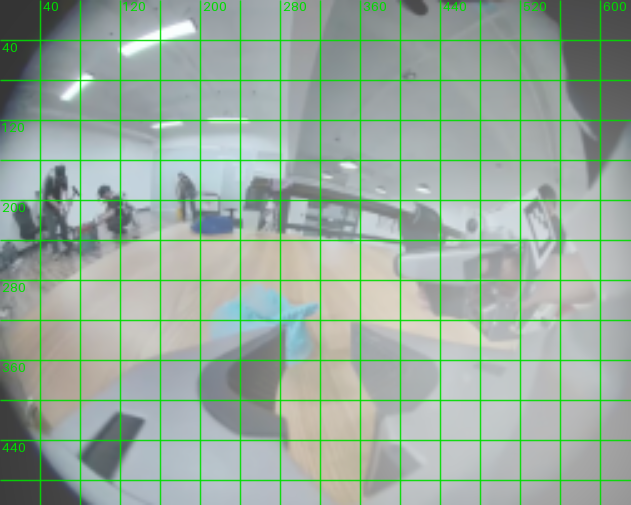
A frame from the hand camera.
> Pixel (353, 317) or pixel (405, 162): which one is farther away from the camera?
pixel (405, 162)
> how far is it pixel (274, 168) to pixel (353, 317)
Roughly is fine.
5.2 m
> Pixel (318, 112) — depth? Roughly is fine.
3.0 m
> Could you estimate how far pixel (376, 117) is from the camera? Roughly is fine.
2.7 m
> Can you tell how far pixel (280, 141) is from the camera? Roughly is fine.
4.0 m
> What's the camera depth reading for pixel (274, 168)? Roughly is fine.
4.4 m
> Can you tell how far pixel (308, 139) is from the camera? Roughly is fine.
4.4 m
